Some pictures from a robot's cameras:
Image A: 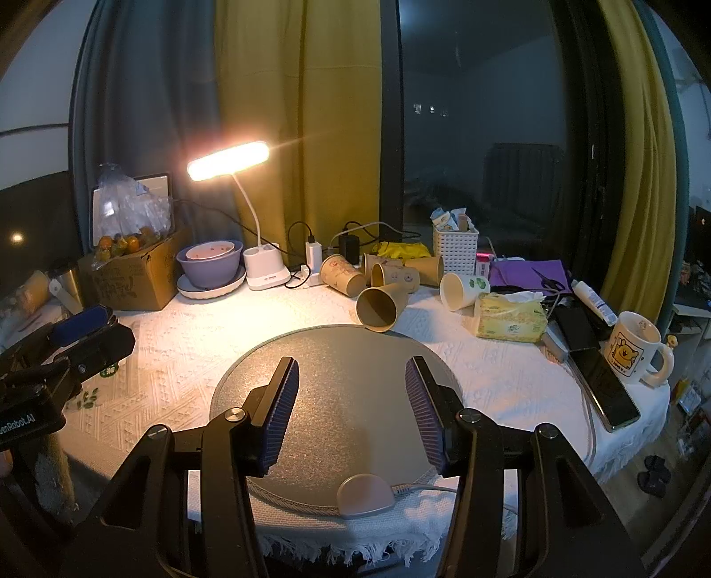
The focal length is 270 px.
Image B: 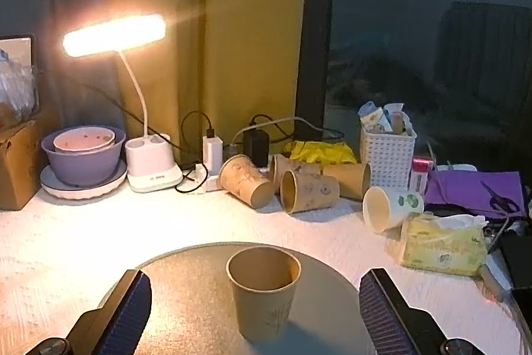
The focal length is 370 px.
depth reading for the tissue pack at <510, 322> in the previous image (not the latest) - 37.5 centimetres.
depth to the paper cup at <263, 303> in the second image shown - 32.3 centimetres.
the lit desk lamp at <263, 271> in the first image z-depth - 61.9 centimetres.
